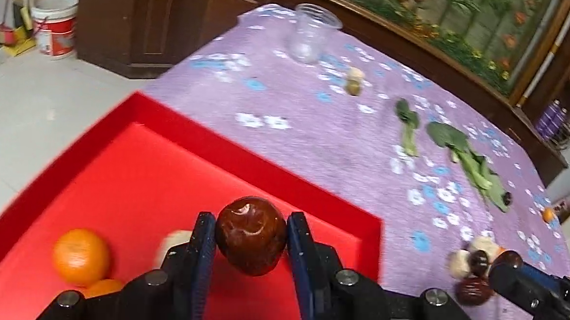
The straight-line distance between the red tray at (135, 180) and the big brown date at (251, 237) is 13.7cm.
A gripper closing on the big brown date at (251, 237) needs an opening of about 2.9cm.
Along the camera's viewing axis, the red tray is 20.9cm out.
The range from the camera to the big brown date at (251, 237) is 10.3cm.
